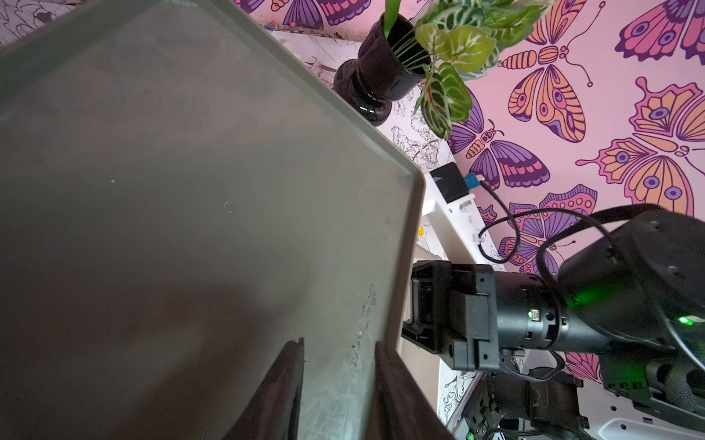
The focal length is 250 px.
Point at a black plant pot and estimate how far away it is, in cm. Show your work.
Position in the image: (373, 81)
Opposite edges: (360, 46), (409, 90)
Size in pixels = √((409 - 360)² + (90 - 46)²) = 66 px
Real size ≈ 8.4 cm
Depth = focal length · real size / size in pixels = 250 · 8.4 / 66 = 31.8 cm
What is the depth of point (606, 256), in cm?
15.5
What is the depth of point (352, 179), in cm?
16.4
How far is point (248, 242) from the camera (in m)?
0.120
